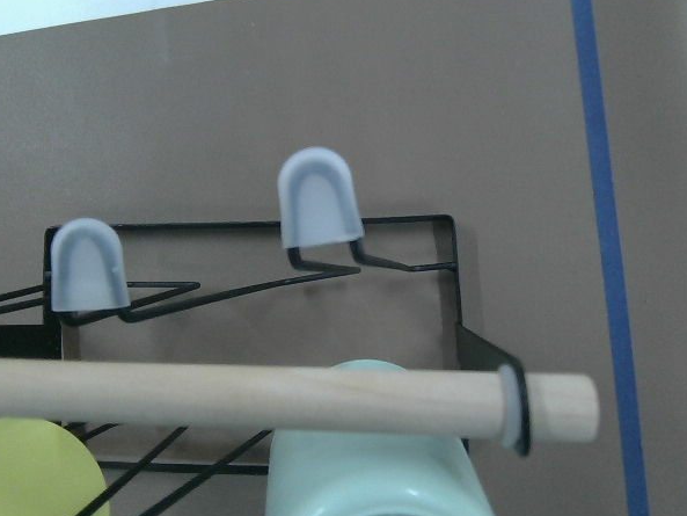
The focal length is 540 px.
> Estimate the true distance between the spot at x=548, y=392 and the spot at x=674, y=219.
21.7 centimeters
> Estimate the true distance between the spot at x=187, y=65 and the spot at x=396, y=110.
12.6 centimeters
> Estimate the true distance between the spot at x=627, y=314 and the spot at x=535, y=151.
9.7 centimeters
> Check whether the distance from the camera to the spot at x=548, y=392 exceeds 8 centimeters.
yes
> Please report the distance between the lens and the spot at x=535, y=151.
28.7 centimeters
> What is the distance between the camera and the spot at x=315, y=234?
13.7 centimeters
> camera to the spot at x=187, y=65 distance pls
31.4 centimeters
